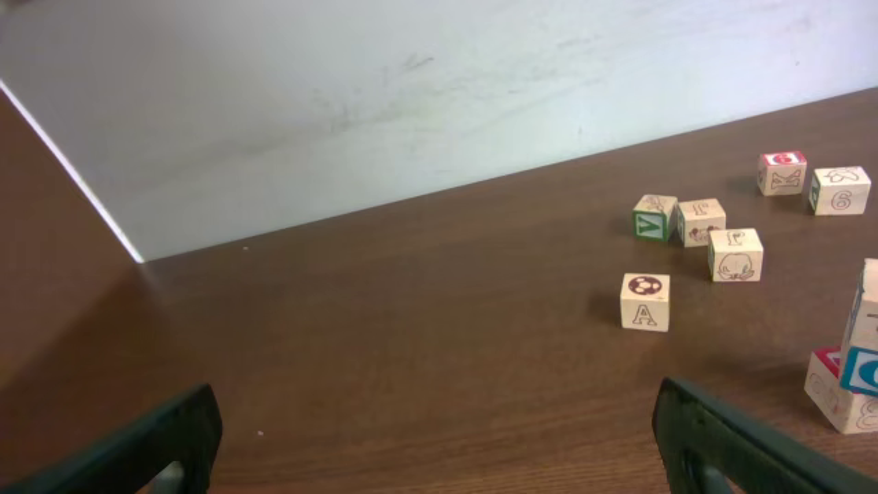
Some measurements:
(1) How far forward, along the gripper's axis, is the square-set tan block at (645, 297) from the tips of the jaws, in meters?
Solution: 0.189m.
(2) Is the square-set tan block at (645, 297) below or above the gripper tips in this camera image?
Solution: Above.
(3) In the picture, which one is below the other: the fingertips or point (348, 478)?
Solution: Point (348, 478).
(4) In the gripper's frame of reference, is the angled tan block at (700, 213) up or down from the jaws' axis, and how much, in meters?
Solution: Down: 0.064m.
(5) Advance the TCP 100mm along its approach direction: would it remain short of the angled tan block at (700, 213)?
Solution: Yes.
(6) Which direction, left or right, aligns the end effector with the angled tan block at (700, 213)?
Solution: Right.
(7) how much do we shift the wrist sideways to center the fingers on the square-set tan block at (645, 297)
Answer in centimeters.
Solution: Right: 14.1cm.
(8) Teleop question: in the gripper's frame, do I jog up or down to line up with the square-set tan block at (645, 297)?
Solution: Down.
